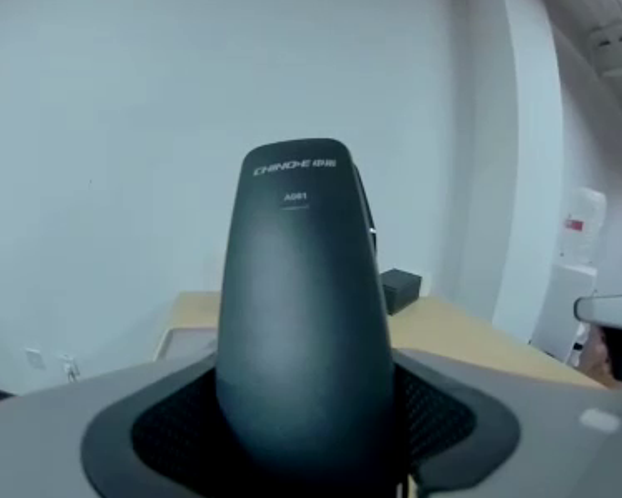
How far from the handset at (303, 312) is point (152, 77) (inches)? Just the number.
36.7
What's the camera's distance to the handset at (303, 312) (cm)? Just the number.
9.5
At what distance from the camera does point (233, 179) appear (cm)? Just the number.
78.3
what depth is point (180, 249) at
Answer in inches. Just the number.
31.1
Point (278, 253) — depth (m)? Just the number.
0.101
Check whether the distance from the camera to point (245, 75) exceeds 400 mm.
yes
